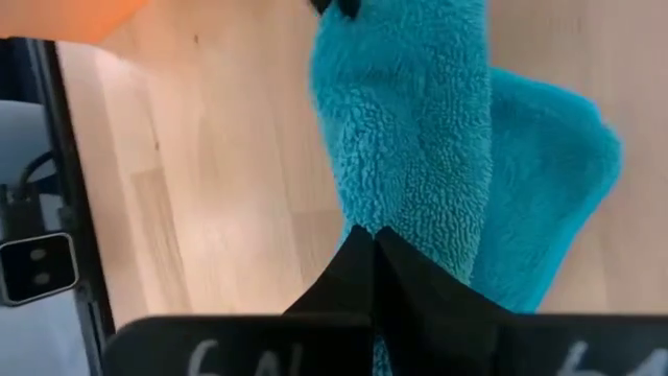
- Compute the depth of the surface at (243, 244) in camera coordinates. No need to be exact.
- 203 millimetres.
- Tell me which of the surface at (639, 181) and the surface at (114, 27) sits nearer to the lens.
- The surface at (639, 181).
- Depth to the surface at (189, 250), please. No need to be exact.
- 220 millimetres.
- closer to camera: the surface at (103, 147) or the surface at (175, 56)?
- The surface at (175, 56).
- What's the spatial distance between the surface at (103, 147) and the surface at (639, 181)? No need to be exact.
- 302 millimetres.
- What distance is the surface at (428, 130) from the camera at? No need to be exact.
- 111 millimetres.
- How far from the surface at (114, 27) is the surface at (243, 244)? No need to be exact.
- 168 millimetres.
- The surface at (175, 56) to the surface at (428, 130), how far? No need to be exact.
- 169 millimetres.
